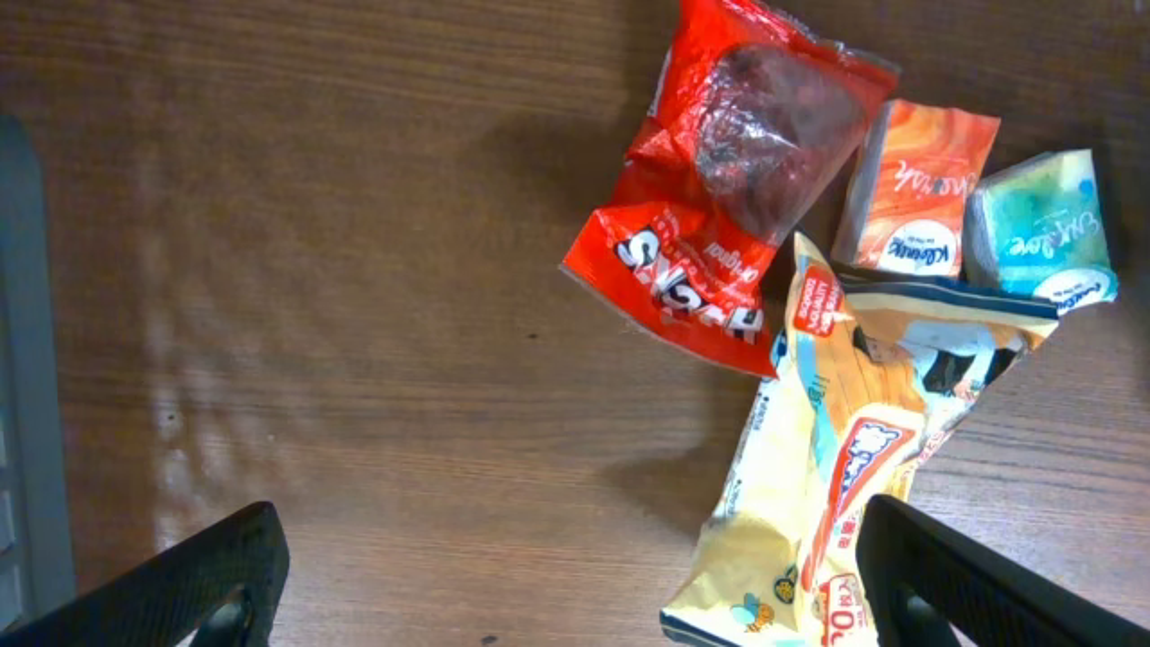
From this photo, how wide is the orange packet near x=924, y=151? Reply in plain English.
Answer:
4.8 cm, roughly.
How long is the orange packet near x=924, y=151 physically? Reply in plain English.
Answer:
About 7.1 cm, I think.
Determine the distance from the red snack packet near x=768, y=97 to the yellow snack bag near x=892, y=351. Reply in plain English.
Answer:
Just about 11.6 cm.
